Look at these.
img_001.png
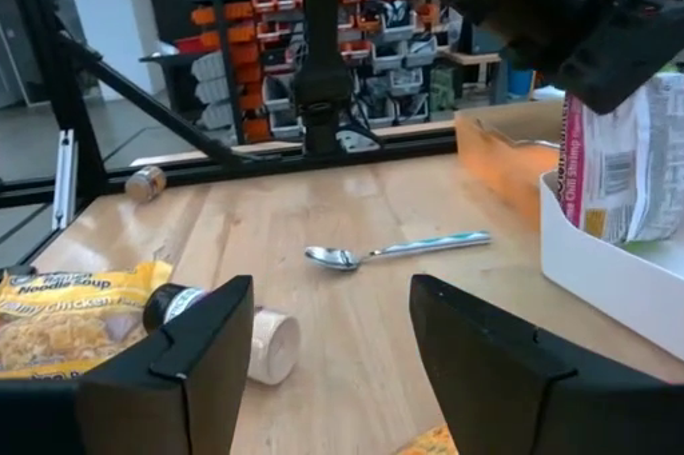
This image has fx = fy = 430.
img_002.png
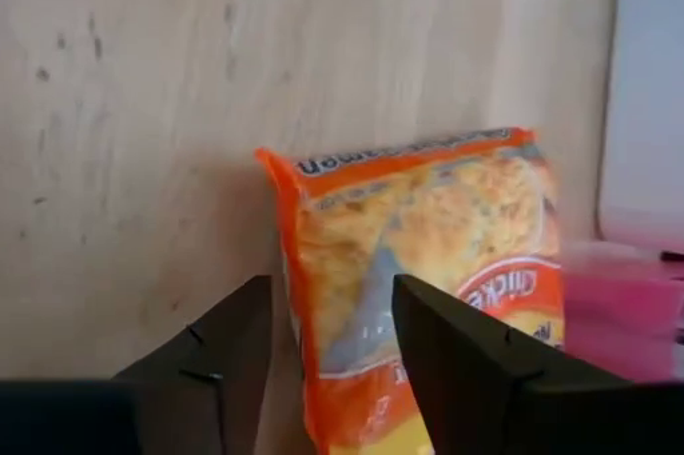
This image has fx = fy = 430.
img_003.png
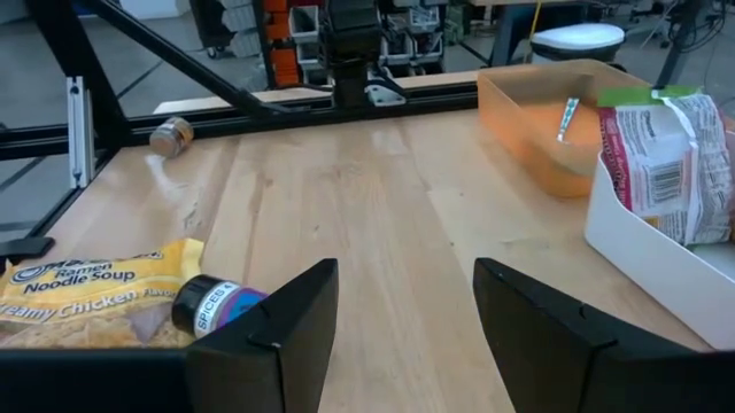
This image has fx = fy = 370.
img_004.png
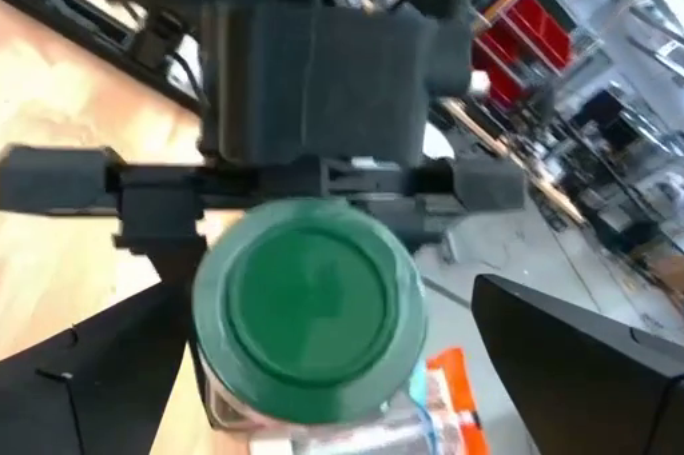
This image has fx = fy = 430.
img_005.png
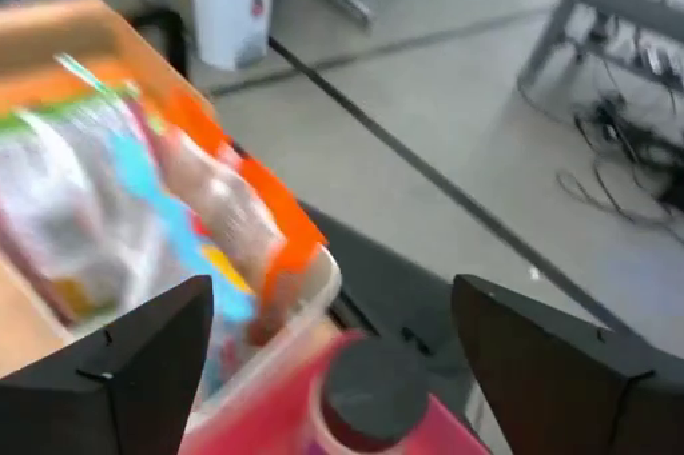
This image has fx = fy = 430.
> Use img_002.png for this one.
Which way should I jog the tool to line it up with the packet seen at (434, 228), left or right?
right
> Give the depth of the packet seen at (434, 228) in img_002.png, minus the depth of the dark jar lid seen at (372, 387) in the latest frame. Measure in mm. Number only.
-48
